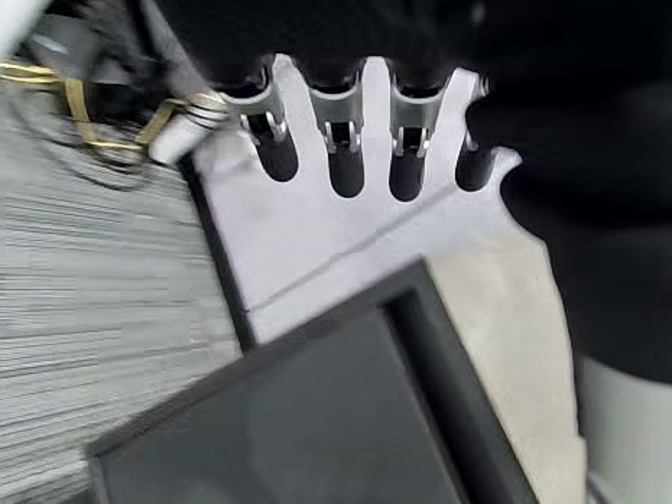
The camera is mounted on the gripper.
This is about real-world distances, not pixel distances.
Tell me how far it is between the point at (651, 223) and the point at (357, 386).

9.5in

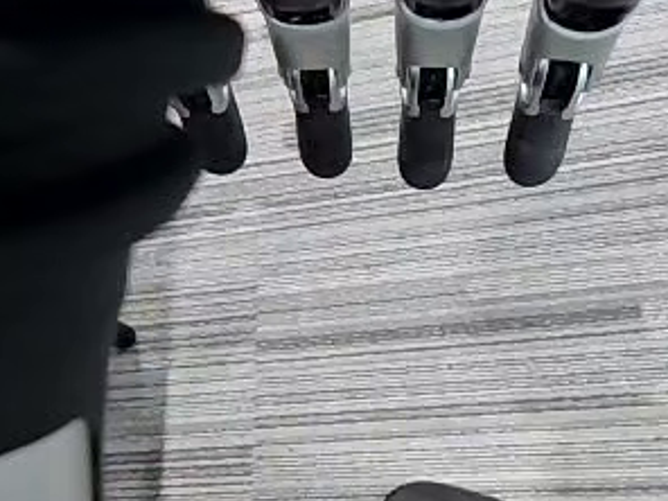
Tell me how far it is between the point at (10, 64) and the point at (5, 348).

1.0in

